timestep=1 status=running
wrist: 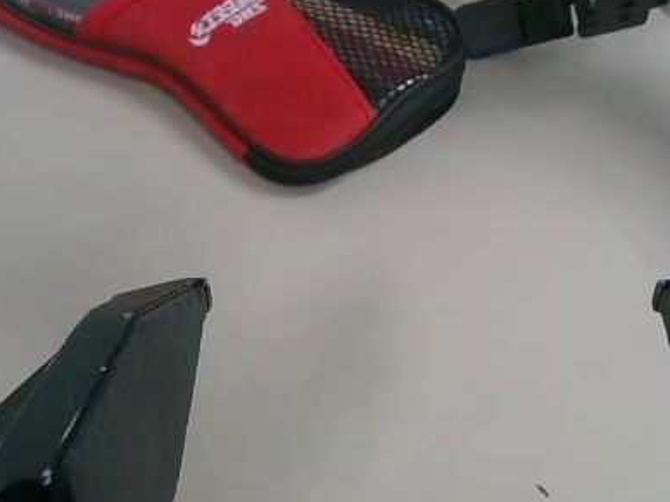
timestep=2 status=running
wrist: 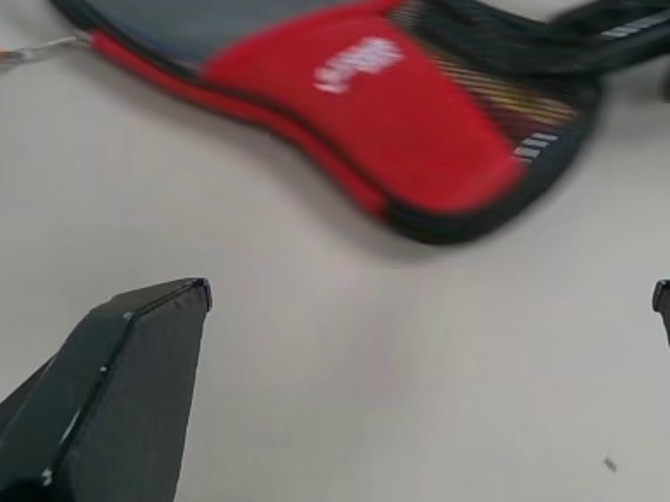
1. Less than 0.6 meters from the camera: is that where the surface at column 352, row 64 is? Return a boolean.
true
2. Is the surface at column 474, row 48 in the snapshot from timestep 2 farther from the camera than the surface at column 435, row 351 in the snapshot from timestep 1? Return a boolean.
true
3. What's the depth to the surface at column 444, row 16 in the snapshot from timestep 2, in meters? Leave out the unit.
0.301
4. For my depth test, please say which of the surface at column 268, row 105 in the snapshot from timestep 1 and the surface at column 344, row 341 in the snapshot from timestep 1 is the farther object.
surface at column 268, row 105 in the snapshot from timestep 1
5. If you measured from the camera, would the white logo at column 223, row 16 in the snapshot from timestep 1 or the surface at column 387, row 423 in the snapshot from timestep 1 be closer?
surface at column 387, row 423 in the snapshot from timestep 1
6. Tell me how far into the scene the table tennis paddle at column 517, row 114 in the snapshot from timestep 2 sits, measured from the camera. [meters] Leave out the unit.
0.269
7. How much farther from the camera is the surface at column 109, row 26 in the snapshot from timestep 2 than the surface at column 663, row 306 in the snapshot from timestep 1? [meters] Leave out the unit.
0.184
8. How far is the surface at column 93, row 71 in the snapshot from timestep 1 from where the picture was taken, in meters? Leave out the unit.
0.270
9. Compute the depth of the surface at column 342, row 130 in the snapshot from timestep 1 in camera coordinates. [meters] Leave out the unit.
0.255
